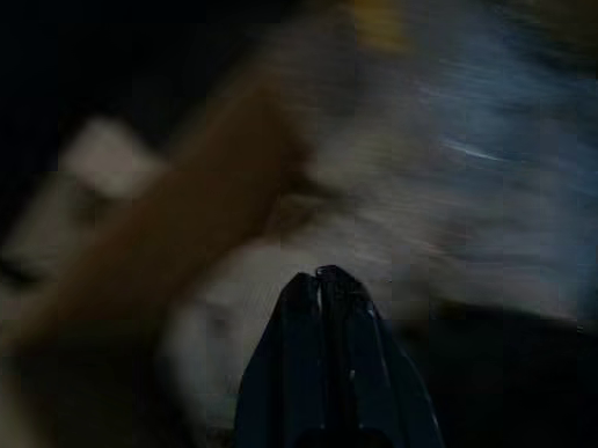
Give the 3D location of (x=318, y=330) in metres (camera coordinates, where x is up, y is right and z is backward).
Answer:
(-0.018, 0.003, -0.081)

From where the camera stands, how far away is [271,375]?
0.242 feet

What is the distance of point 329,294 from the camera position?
90mm

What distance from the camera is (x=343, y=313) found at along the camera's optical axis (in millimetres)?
84

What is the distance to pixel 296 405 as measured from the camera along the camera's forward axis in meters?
0.068

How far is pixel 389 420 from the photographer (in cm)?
6.7

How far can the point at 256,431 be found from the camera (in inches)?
2.62

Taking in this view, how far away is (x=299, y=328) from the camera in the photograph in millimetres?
81

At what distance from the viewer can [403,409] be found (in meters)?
0.070

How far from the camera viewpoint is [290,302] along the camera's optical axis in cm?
8.8

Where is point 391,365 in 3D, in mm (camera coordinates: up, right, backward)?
(-22, 15, -76)
